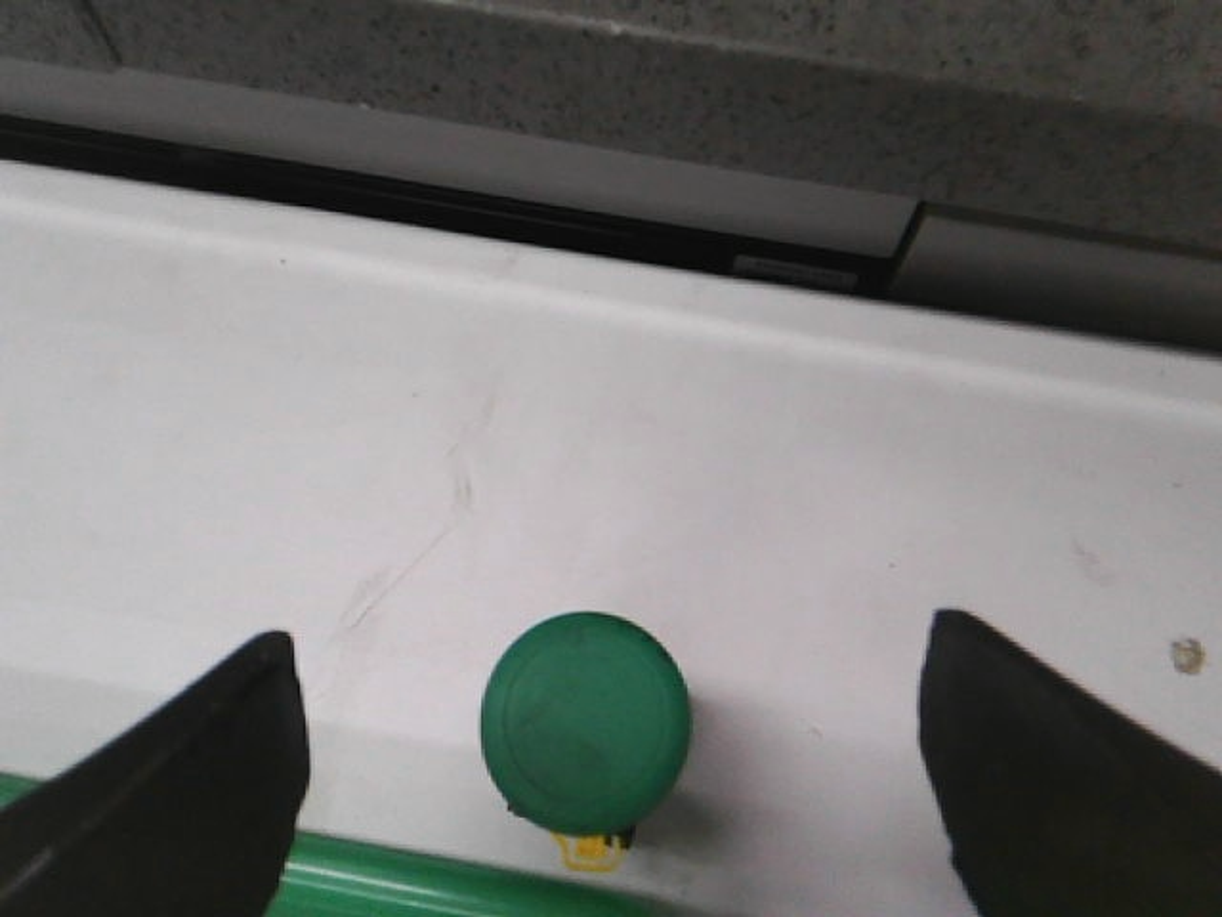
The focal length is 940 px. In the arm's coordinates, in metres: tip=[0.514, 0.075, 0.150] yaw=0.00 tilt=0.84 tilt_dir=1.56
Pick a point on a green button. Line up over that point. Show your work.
Green button: at (587, 711)
Spot straight below the gripper: (624, 763)
Offset right in the picture ≈ -0.006 m
Offset up in the picture ≈ 0.009 m
Picture right, in the arm's axes = (cos(yaw), sin(yaw)) = (cos(0.00), sin(0.00)) = (1.000, 0.000)
Picture up, in the arm's axes = (-sin(yaw), cos(yaw)) = (0.000, 1.000)
Move = offset right · picture right + offset up · picture up = -0.006 · (1.000, 0.000) + 0.009 · (0.000, 1.000) = (-0.006, 0.009) m
Goal = tip + move = (0.514, 0.075) + (-0.006, 0.009) = (0.508, 0.084) m
Distance to move = √((-0.006)² + 0.009²) = 0.011 m
Already lined up (within 0.02 m)? 0.011 < 0.02, so yes
